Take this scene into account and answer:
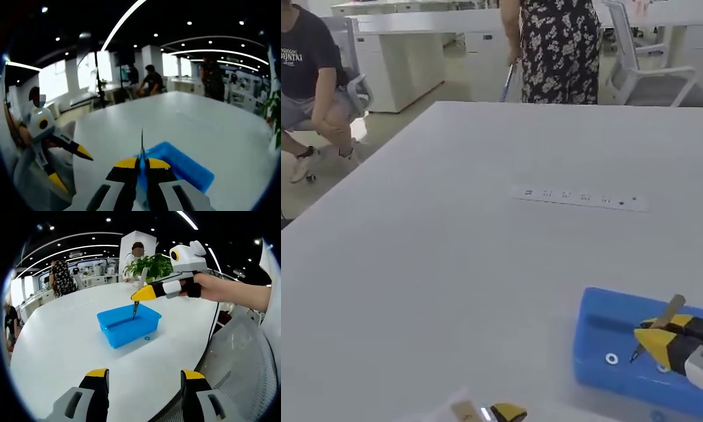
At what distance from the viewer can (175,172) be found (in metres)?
0.192

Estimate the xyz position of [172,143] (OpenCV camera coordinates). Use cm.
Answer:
(11.0, 11.1, 30.3)

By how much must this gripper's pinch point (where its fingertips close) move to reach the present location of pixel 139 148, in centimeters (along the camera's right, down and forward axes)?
(-1.3, 6.1, 17.6)

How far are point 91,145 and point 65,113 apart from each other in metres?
4.102

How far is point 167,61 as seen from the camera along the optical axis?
4538 millimetres

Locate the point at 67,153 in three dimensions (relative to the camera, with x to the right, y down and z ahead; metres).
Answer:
(-0.585, 0.327, 0.510)

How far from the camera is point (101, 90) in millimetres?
867

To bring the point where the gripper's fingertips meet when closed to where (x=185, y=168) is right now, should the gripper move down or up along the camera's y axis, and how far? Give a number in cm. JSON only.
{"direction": "down", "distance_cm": 7.7}

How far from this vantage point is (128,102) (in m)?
0.818

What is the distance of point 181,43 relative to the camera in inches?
122.44

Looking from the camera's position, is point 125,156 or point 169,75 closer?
point 125,156

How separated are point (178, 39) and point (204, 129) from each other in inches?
158.68

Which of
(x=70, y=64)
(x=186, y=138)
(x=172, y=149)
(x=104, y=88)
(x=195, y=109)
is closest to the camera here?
(x=172, y=149)

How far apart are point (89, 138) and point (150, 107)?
1.467ft

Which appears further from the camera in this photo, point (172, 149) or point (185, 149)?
point (185, 149)

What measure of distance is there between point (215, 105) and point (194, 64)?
235.10 inches

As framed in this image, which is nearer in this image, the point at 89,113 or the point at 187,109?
the point at 187,109

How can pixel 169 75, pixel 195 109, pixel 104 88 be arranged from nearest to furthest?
1. pixel 195 109
2. pixel 104 88
3. pixel 169 75

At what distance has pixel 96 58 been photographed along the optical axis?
745mm

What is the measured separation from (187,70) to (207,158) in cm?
632.1

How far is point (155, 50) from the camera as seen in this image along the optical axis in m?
3.464

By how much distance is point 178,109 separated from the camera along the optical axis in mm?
577

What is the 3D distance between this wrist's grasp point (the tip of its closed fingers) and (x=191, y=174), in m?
0.151

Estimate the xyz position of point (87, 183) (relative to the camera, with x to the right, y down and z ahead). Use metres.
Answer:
(-0.146, 0.192, 0.164)

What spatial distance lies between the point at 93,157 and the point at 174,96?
85.8cm

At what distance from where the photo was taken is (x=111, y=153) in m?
0.280

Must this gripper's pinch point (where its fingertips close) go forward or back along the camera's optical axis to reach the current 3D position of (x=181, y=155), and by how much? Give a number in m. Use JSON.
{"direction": "forward", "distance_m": 0.070}
